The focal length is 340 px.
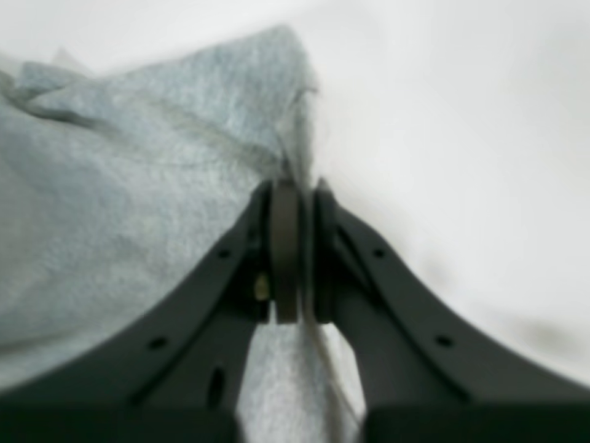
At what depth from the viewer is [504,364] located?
0.175 feet

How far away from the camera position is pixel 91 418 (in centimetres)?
3.8

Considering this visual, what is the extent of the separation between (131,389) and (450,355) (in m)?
0.05

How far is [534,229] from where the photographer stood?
149mm

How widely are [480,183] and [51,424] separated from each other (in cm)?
16.7

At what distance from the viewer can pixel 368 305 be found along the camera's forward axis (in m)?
0.08

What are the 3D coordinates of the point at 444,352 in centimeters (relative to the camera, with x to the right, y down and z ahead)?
(2.5, 2.2, 5.6)

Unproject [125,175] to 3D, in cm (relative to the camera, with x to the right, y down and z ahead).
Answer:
(-8.4, -2.3, 16.9)

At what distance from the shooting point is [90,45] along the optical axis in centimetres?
23.0

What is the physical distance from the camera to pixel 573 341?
14.4 cm

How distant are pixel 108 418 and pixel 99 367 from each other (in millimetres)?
18

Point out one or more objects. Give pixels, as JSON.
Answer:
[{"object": "t-shirt", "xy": [92, 216]}]

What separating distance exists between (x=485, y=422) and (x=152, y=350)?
0.164 ft

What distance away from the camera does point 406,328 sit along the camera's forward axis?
0.06 m

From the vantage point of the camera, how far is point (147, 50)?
0.22 m
